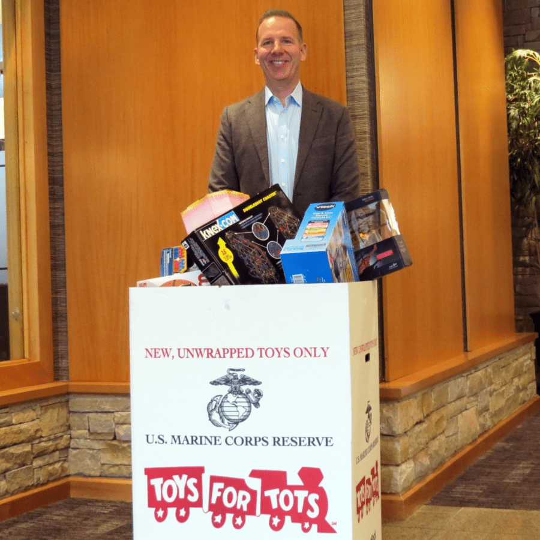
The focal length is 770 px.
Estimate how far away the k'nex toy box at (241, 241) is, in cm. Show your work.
Endpoints: (204, 274), (300, 218)
Physical span ≈ 23.3 cm
Span in the image = √((300 − 204)² + (274 − 218)²) = 111 px
Distance = focal length × physical span / span in the image = 770 × 23.3 / 111 = 161.6 cm
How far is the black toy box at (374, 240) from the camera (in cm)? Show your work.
Endpoints: (360, 197), (387, 274)
Physical span ≈ 18.4 cm
Span in the image = √((387 − 360)² + (274 − 197)²) = 82 px
Distance = focal length × physical span / span in the image = 770 × 18.4 / 82 = 172.8 cm
